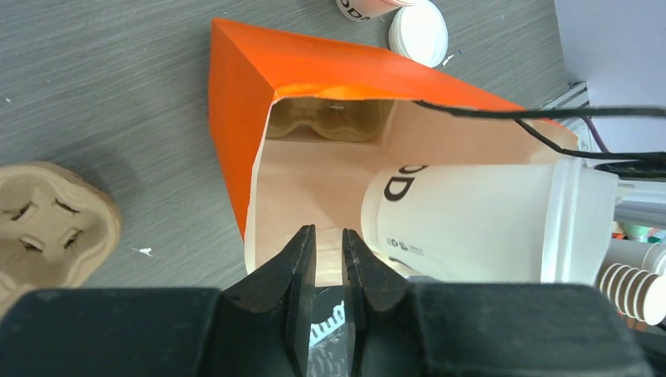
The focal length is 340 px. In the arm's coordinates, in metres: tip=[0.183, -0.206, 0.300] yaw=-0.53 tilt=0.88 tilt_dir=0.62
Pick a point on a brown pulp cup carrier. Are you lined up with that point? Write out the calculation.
Brown pulp cup carrier: at (59, 215)
Going straight down, the gripper lands at: (223, 186)
Offset right in the picture ≈ -0.154 m
Offset up in the picture ≈ -0.020 m
Picture right, in the arm's axes = (cos(yaw), sin(yaw)) = (cos(-0.53), sin(-0.53)) = (0.863, -0.506)
Picture up, in the arm's axes = (-sin(yaw), cos(yaw)) = (0.506, 0.863)
Move = offset right × picture right + offset up × picture up = -0.154 × (0.863, -0.506) + (-0.020) × (0.506, 0.863) = (-0.143, 0.061) m
Goal = tip + move = (0.183, -0.206) + (-0.143, 0.061) = (0.040, -0.145) m
Distance to move = √((-0.143)² + 0.061²) = 0.155 m
Lined up (within 0.02 m)? 0.155 ≥ 0.02, so no
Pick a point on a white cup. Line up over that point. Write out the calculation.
White cup: at (477, 223)
Going straight down, the gripper lands at: (223, 186)
Offset right in the picture ≈ 0.072 m
Offset up in the picture ≈ 0.000 m
Picture right, in the arm's axes = (cos(yaw), sin(yaw)) = (cos(-0.53), sin(-0.53)) = (0.863, -0.506)
Picture up, in the arm's axes = (-sin(yaw), cos(yaw)) = (0.506, 0.863)
Move = offset right × picture right + offset up × picture up = 0.072 × (0.863, -0.506) + 0.000 × (0.506, 0.863) = (0.062, -0.036) m
Goal = tip + move = (0.183, -0.206) + (0.062, -0.036) = (0.245, -0.242) m
Distance to move = √(0.062² + (-0.036)²) = 0.072 m
Already lined up (within 0.02 m)? 0.072 ≥ 0.02, so no
